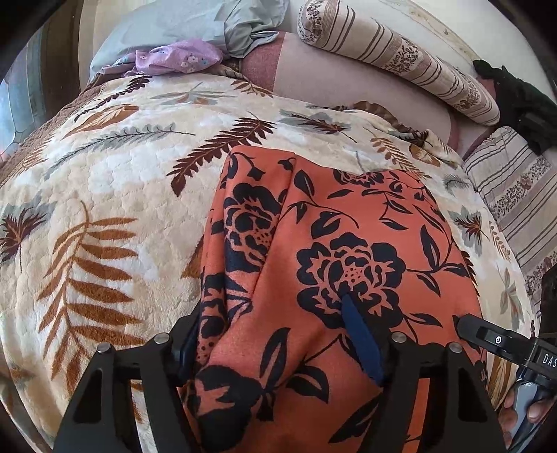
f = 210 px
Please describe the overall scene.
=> A piece of patterned fabric lies on a surface covered with a leaf-print cloth. Cushions and other bunched-up fabrics sit along the far side, and dark gripper fingers reach in from the bottom of the view.
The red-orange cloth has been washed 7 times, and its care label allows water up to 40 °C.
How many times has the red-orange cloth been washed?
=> It has been washed 7 times.
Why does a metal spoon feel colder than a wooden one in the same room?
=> Metal conducts heat away from your hand faster than wood does.
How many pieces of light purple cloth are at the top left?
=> Just one
What's the range from the camera to the orange garment near <348, 227>? A rough figure will do.
=> 0.14 metres
Can you tell how far the point near <122, 174> is from the camera? A rough figure will do.
=> 0.18 metres
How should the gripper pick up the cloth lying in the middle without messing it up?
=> Pinch it gently through all its layers near an edge and lift slowly so the folds stay together.
